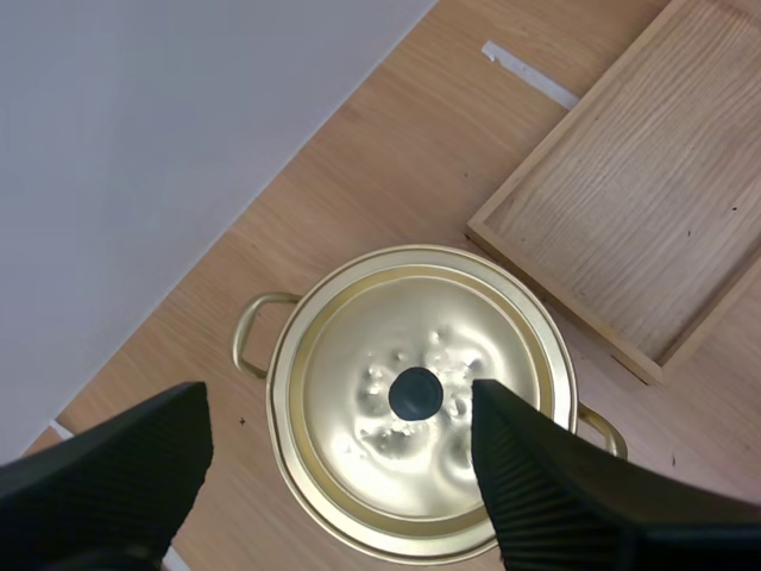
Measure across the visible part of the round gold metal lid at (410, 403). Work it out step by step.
Actual span ≈ 17.1 cm
Edges: (324, 526), (504, 271)
Apparent span = √((504 − 324)² + (526 − 271)²) = 312 px
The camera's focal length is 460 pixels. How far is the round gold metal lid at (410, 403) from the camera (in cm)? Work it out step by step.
Depth = focal length × actual span / apparent span = 460 × 17.1 / 312 = 25.2 cm
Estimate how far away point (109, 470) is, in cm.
7.7
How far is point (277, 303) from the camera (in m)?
0.352
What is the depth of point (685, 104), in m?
0.324
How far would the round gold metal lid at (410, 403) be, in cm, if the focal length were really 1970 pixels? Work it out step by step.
Depth = focal length × actual span / apparent span = 1970 × 17.1 / 312 = 108.0 cm
